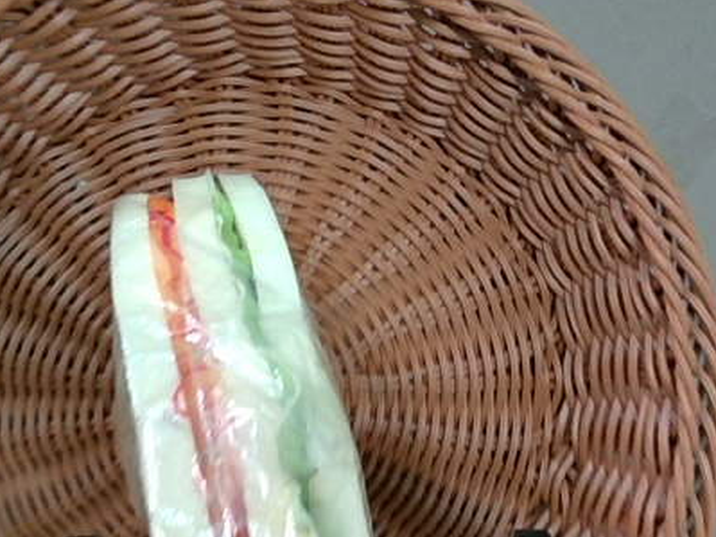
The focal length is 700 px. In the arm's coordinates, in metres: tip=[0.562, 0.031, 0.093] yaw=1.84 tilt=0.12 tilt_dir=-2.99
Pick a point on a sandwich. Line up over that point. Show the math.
Sandwich: pixel (246, 467)
Going straight down, the gripper lands at: (304, 511)
Gap right in the image ~ -0.012 m
Gap up in the image ~ 0.014 m
Image right, in the arm's axes = (cos(yaw), sin(yaw)) = (cos(1.84), sin(1.84)) = (-0.266, 0.964)
Image up, in the arm's axes = (-sin(yaw), cos(yaw)) = (-0.964, -0.266)
Move = gap right * image right + gap up * image up = -0.012 * (-0.266, 0.964) + 0.014 * (-0.964, -0.266) = (-0.010, -0.015) m
Target = tip + move = (0.562, 0.031) + (-0.010, -0.015) = (0.552, 0.016) m
Length of the move = sqrt((-0.010)**2 + (-0.015)**2) = 0.018 m
Lined up before moving (within 0.02 m)? 0.018 < 0.02, so yes
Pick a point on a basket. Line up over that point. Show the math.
Basket: pixel (530, 227)
Going straight down, the gripper lands at: (304, 511)
Gap right in the image ~ 0.074 m
Gap up in the image ~ 0.069 m
Image right, in the arm's axes = (cos(yaw), sin(yaw)) = (cos(1.84), sin(1.84)) = (-0.266, 0.964)
Image up, in the arm's axes = (-sin(yaw), cos(yaw)) = (-0.964, -0.266)
Move = gap right * image right + gap up * image up = 0.074 * (-0.266, 0.964) + 0.069 * (-0.964, -0.266) = (-0.086, 0.053) m
Target = tip + move = (0.562, 0.031) + (-0.086, 0.053) = (0.476, 0.084) m
Length of the move = sqrt((-0.086)**2 + 0.053**2) = 0.101 m
Lined up before moving (within 0.02 m)? 0.101 >= 0.02, so no
